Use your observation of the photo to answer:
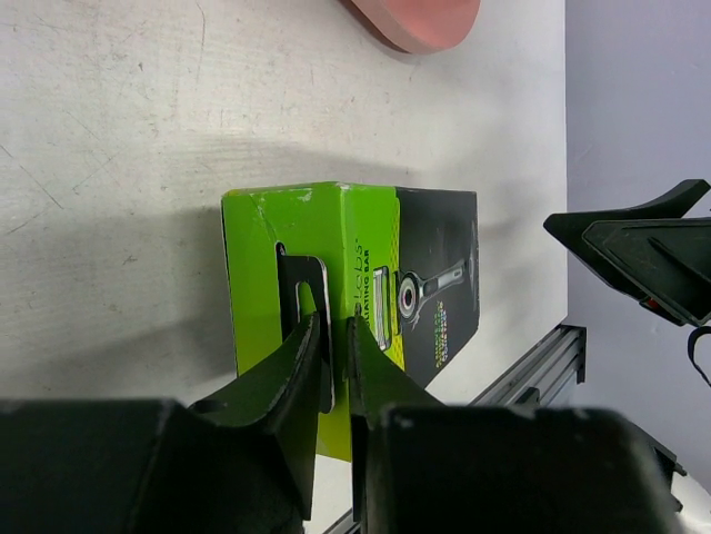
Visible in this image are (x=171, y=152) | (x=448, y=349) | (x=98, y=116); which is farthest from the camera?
(x=448, y=349)

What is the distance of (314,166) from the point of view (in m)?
0.25

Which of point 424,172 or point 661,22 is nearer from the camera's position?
point 424,172

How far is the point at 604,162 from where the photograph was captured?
2.082ft

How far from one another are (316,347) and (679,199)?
13.21 inches

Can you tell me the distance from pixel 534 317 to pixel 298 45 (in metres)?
0.44

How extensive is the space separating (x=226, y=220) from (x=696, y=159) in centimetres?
65.4

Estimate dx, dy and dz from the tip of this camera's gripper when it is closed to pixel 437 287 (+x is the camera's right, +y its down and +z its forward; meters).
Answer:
(0.048, -0.009, 0.075)

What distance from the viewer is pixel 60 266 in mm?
160

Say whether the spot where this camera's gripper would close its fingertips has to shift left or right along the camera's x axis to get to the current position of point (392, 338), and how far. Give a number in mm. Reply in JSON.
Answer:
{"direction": "right", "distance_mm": 21}

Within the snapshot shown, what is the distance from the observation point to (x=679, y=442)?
2.124 feet

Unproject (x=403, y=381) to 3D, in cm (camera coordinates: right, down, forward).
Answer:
(1.0, 2.2, 8.8)

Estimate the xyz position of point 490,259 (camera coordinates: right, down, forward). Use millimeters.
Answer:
(138, -12, 440)

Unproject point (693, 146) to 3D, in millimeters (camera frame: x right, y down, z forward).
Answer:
(445, -164, 564)

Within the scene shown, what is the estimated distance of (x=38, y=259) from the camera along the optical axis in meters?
0.15

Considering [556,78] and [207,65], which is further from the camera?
[556,78]

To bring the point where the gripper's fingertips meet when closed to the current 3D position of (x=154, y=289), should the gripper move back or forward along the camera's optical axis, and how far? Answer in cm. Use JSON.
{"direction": "forward", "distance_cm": 3.7}

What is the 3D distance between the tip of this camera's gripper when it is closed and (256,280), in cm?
3.3

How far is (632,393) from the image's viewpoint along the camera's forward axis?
0.67 m

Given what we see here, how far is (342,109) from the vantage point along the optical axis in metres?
0.27

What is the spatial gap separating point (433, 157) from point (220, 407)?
313 mm

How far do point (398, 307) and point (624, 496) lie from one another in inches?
6.00

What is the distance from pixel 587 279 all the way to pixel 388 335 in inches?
24.31

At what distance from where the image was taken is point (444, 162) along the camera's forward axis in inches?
14.34

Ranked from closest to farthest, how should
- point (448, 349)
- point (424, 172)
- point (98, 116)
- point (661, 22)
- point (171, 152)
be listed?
point (98, 116) → point (171, 152) → point (448, 349) → point (424, 172) → point (661, 22)

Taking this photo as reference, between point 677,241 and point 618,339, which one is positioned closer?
point 677,241

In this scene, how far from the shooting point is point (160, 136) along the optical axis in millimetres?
185
